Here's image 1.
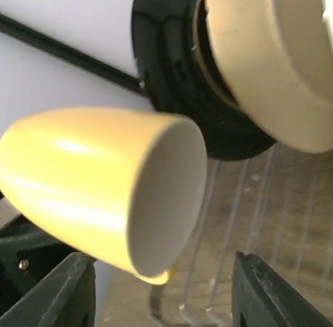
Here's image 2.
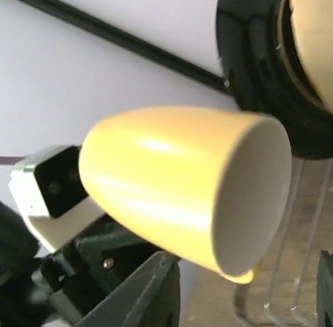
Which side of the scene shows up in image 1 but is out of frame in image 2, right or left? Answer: right
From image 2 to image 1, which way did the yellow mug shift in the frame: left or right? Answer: left
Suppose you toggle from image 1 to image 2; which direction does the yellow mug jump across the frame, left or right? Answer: right
